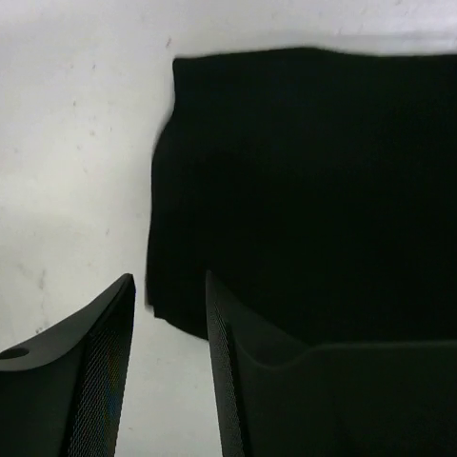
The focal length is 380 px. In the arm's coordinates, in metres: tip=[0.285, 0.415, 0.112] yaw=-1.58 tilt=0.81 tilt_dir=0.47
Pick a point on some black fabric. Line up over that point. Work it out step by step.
Black fabric: at (318, 175)
Going straight down, the gripper lands at: (233, 243)
Offset right in the picture: about 0.047 m
Offset up in the picture: about 0.038 m
Picture right, in the arm's axes = (cos(yaw), sin(yaw)) = (cos(-1.58), sin(-1.58)) = (-0.009, -1.000)
Picture up, in the arm's axes = (-sin(yaw), cos(yaw)) = (1.000, -0.009)
Move = offset right * picture right + offset up * picture up = 0.047 * (-0.009, -1.000) + 0.038 * (1.000, -0.009) = (0.038, -0.047) m
Target = tip + move = (0.285, 0.415) + (0.038, -0.047) = (0.323, 0.368) m
Length of the move = sqrt(0.038^2 + (-0.047)^2) = 0.060 m
Lined up already (within 0.02 m)? 0.060 >= 0.02, so no
